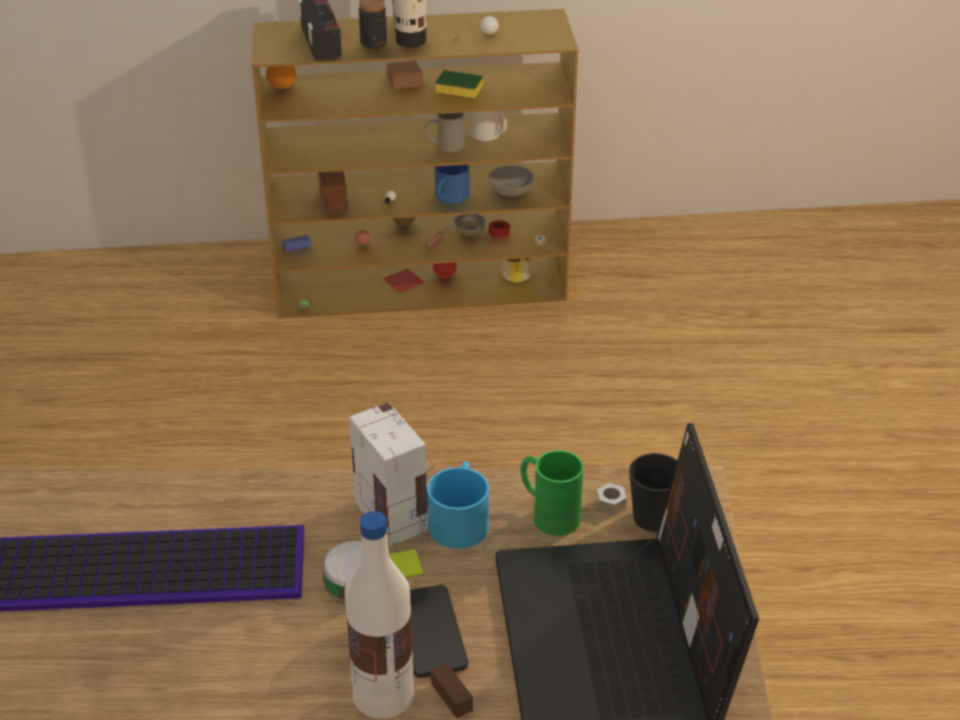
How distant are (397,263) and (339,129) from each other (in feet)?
1.246

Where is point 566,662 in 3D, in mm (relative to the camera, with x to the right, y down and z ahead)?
(109, 383, 1903)

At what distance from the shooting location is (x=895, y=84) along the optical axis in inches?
166.84

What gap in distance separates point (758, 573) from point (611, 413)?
0.613m

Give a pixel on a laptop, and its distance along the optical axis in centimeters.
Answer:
(633,615), 196.5 centimeters

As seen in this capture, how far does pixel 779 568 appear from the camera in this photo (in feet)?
10.838

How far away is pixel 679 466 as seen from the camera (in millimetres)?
1982

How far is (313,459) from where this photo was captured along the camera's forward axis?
11.761 feet

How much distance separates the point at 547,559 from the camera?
204.6cm

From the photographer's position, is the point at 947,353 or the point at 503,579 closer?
the point at 503,579

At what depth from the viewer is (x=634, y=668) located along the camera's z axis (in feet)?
6.220

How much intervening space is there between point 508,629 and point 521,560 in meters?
0.125

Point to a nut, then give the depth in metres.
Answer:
[611, 493], 2.153 metres

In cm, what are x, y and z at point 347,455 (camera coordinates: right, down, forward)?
(-31.7, 22.8, 359.6)

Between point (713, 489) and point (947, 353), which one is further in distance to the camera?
point (947, 353)

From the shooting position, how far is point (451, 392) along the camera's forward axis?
378.3 cm

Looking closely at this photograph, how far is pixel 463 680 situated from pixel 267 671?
24.9 cm

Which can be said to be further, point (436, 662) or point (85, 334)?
point (85, 334)

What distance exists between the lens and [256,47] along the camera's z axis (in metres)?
3.641
